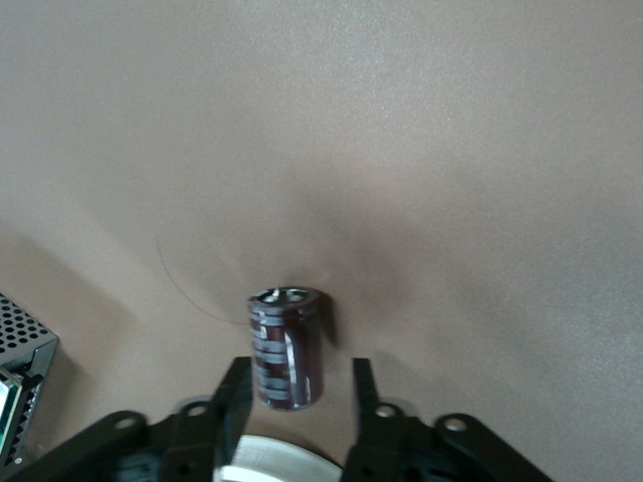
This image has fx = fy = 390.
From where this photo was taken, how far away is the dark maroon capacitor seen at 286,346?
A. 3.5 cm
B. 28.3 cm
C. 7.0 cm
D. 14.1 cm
D.
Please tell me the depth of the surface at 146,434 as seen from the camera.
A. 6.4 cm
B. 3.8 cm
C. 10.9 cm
C.
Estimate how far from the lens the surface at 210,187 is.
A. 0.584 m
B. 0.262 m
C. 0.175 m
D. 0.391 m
C.
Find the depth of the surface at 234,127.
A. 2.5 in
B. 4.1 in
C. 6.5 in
C.
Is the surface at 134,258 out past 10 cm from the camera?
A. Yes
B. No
A.
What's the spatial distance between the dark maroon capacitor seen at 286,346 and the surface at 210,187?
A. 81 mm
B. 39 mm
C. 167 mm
A.
